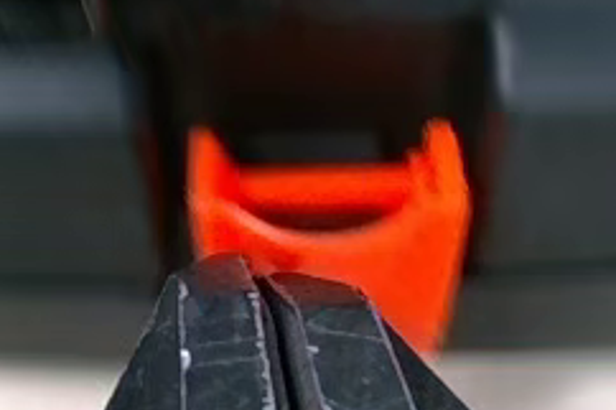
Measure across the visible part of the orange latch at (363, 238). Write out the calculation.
Real span ≈ 3.2 cm
Opposite edges: (194, 245), (466, 234)
Span in the image = √((466 - 194)² + (245 - 234)²) = 272 px
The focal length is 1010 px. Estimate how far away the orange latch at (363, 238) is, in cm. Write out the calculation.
Depth = focal length · real span / span in the image = 1010 · 3.2 / 272 = 11.9 cm
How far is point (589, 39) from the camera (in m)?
0.101
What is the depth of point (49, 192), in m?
0.112
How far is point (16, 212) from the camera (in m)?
0.115
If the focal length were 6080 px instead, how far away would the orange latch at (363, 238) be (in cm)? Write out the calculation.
Depth = focal length · real span / span in the image = 6080 · 3.2 / 272 = 71.5 cm
